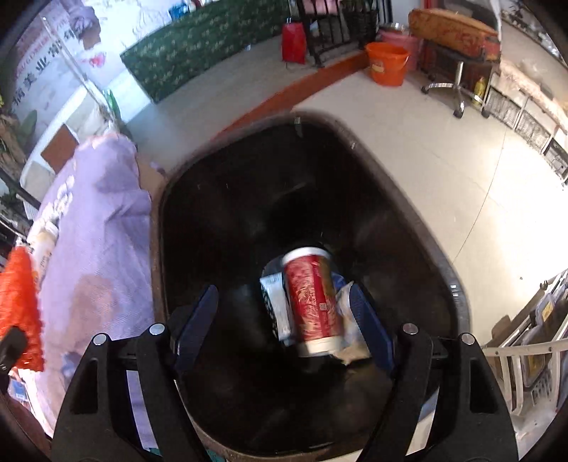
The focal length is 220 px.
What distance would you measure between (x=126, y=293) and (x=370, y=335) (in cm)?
20.1

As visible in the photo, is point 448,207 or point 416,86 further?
point 416,86

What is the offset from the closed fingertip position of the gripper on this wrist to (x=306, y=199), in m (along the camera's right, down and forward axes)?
(0.030, -0.084, 0.200)

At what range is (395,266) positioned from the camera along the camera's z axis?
180 mm

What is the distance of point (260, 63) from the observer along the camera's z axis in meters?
1.45

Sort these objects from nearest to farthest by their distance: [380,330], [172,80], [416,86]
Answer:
[380,330], [416,86], [172,80]

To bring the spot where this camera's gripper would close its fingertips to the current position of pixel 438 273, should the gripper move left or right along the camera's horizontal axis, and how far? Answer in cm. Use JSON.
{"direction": "right", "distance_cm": 10.2}

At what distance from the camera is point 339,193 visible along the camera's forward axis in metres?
0.25

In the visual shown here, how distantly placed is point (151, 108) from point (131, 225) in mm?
2399

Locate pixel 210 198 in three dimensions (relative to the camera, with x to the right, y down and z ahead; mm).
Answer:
(-99, -43, 274)

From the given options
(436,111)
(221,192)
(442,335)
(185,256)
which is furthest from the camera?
(436,111)

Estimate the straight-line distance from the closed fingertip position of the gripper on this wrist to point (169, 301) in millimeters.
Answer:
102

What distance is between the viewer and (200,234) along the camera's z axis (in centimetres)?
26.0

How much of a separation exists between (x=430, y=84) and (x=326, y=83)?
759mm

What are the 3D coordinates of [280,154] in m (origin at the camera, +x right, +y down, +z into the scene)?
(-0.006, -0.095, 0.261)

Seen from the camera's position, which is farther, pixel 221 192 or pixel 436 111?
pixel 436 111

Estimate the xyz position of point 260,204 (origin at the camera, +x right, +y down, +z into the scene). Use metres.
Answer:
(-0.038, -0.039, 0.327)

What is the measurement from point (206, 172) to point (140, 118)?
94.08 inches

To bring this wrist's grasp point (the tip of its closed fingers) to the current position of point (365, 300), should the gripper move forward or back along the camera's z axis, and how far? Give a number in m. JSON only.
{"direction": "back", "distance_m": 0.036}

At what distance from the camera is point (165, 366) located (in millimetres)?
52

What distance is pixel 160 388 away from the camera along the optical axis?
0.137 ft

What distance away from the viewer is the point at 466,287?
0.57m

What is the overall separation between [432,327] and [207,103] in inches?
66.64

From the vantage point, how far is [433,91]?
103.8 cm

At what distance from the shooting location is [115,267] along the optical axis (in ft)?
0.53

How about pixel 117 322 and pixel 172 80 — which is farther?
pixel 172 80

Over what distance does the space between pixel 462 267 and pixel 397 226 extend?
0.74 m
